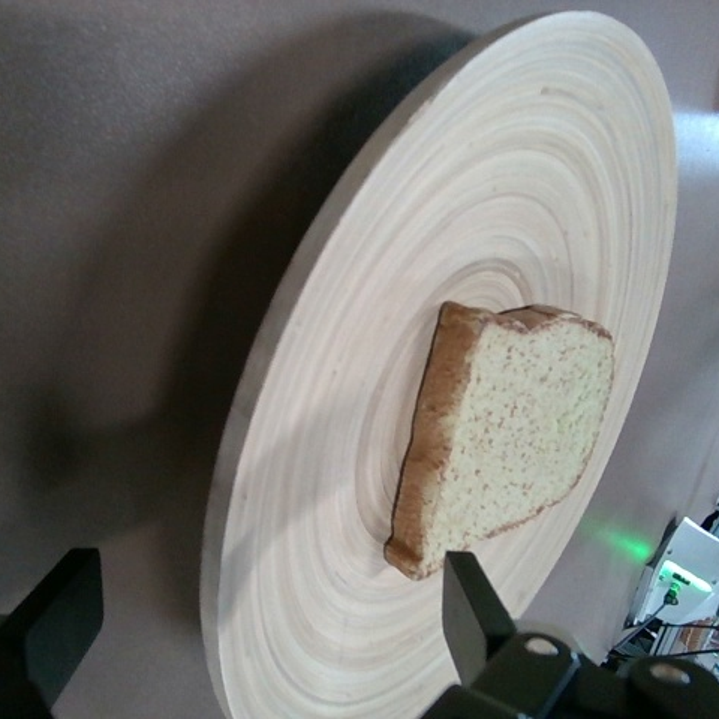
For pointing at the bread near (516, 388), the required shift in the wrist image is up.
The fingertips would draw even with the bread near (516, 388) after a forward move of 91 millimetres.
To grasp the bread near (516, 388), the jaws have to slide right.
